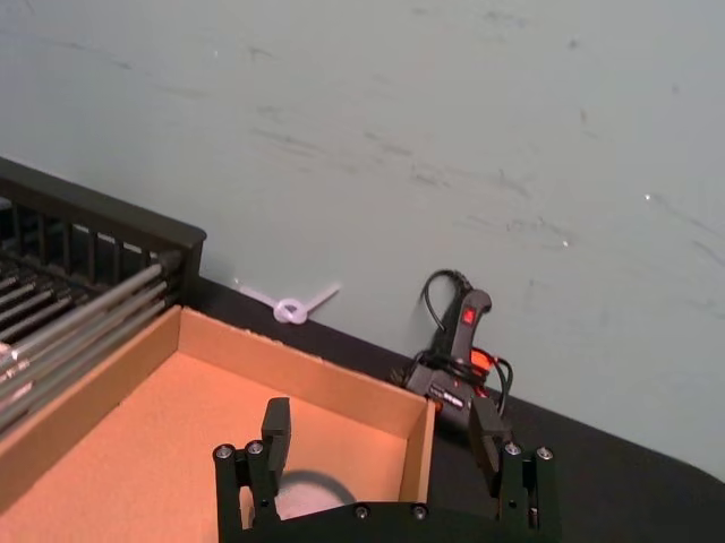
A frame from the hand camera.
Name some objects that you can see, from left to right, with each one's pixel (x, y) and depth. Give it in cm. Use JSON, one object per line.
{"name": "black dish rack", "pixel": [64, 244], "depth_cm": 34.1}
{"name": "cardboard box", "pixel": [124, 454], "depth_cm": 25.6}

